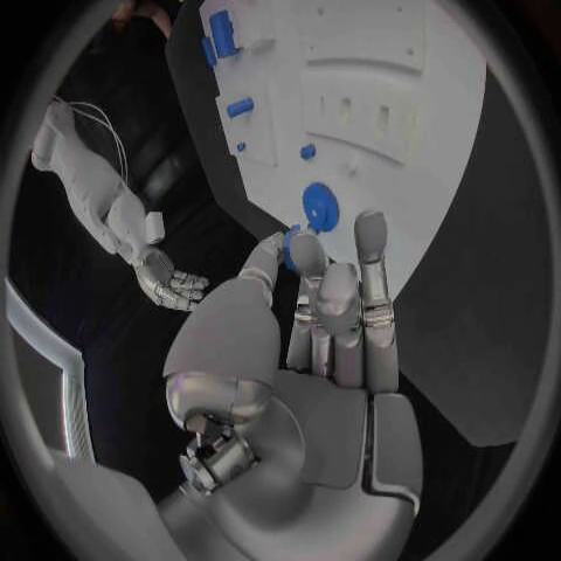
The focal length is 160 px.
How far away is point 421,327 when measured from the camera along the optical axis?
18.2 cm

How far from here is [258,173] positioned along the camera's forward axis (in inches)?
11.16

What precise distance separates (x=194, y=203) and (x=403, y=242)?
1477 millimetres

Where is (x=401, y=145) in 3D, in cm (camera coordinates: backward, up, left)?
(-9.2, 9.0, -9.8)

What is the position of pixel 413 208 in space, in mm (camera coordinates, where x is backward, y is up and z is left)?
(-119, 56, -127)

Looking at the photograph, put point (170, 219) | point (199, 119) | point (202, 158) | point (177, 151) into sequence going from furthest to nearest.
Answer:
point (170, 219) > point (177, 151) > point (202, 158) > point (199, 119)

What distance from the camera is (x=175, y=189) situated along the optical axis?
1006 mm

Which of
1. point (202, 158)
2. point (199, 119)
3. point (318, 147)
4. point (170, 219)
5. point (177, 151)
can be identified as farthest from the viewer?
point (170, 219)

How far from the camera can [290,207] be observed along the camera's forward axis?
0.28m

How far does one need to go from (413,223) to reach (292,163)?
16.9cm

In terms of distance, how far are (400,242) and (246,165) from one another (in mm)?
303

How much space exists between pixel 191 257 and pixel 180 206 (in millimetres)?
475

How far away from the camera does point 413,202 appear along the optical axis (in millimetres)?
116

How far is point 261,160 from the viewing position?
0.24m

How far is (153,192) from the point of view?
0.90m

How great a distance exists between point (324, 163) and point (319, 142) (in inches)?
0.85

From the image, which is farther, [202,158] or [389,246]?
[202,158]

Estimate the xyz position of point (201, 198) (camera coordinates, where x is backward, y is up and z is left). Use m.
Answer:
(-1.193, 0.569, 0.714)

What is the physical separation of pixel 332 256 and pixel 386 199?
0.13 metres

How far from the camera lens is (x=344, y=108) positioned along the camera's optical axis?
0.11 meters

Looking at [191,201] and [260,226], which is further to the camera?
[191,201]

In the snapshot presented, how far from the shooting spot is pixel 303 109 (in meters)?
0.14

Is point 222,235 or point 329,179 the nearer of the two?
point 329,179
